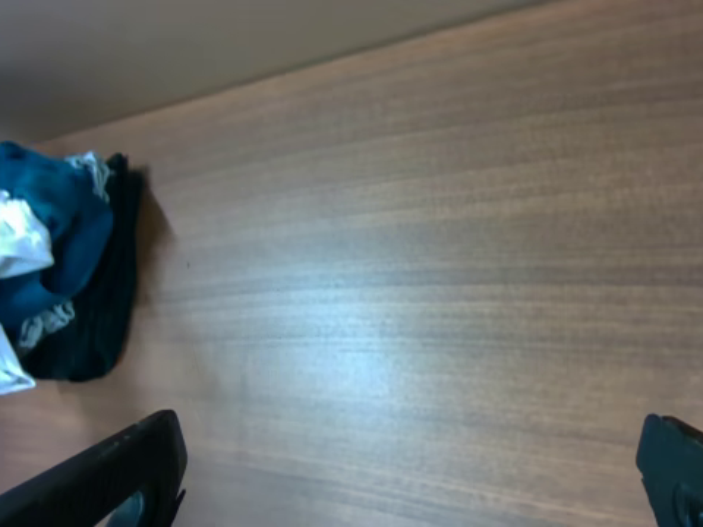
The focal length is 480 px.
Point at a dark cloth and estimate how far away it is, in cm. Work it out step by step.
Location: (76, 353)
Opposite edges: (60, 379), (141, 195)
Span in pixels = √((141 - 60)² + (379 - 195)²) = 201 px
Actual span ≈ 21.4 cm
Depth = focal length · actual span / span in pixels = 480 · 21.4 / 201 = 51.1 cm
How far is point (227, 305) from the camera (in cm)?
45.6
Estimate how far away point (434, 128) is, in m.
0.403
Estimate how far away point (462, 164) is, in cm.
38.4
